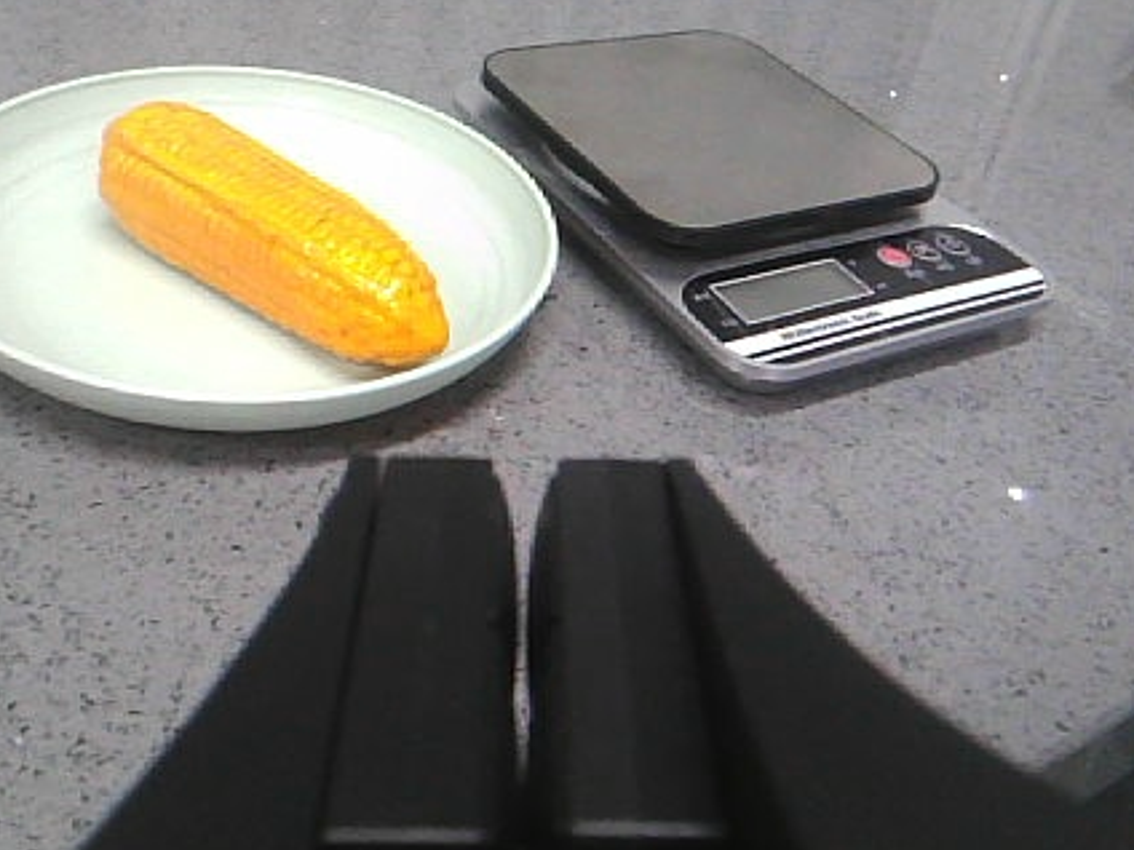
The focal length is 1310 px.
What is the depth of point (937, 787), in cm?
6.9
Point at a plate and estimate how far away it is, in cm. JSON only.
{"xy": [14, 252], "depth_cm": 40.5}
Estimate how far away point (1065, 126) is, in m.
0.631
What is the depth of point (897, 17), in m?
0.738
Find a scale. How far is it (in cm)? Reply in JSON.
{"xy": [865, 271], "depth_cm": 44.2}
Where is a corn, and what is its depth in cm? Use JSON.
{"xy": [199, 191], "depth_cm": 38.8}
